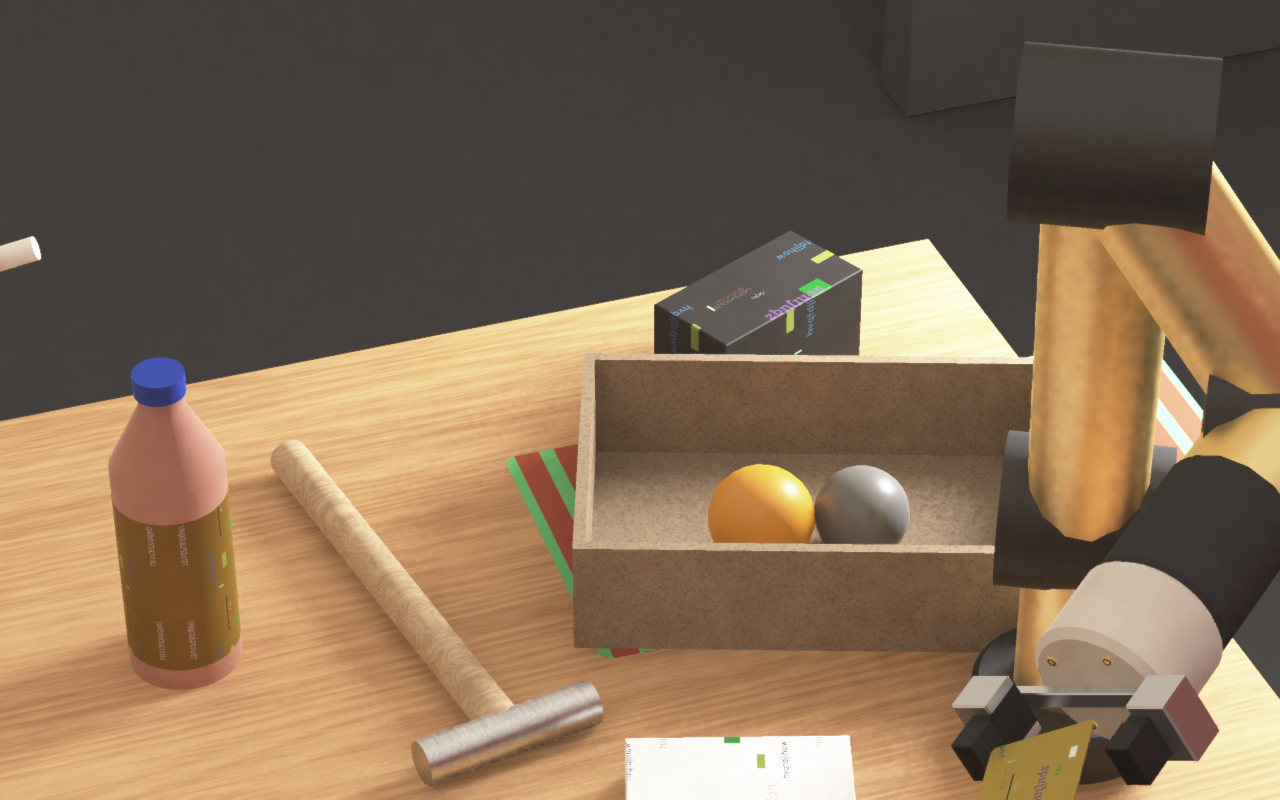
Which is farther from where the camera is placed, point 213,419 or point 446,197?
point 446,197

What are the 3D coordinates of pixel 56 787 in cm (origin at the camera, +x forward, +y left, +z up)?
(198.7, 33.1, -22.0)

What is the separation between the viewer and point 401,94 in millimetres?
4254

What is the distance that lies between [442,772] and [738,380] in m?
0.364

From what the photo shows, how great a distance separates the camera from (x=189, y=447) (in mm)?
1975

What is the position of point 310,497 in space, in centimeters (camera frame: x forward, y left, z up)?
(217.3, 20.5, -6.1)

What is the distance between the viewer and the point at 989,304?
388.0 cm

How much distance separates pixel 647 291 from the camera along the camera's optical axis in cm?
390.3

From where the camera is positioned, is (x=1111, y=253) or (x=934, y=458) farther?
(x=934, y=458)

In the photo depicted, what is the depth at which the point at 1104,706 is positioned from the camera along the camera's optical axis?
1606 mm

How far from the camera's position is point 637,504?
2.196 m

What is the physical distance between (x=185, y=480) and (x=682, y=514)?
13.97 inches

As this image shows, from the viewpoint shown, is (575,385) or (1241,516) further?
(575,385)

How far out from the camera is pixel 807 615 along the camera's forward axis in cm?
206.8

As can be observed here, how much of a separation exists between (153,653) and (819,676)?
39.1 centimetres

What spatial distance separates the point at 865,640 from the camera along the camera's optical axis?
2.078 m

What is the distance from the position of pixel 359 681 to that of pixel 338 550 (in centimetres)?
11.4

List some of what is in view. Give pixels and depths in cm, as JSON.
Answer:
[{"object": "bottle", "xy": [174, 537], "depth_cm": 199.1}, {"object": "ball", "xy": [862, 508], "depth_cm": 211.0}]
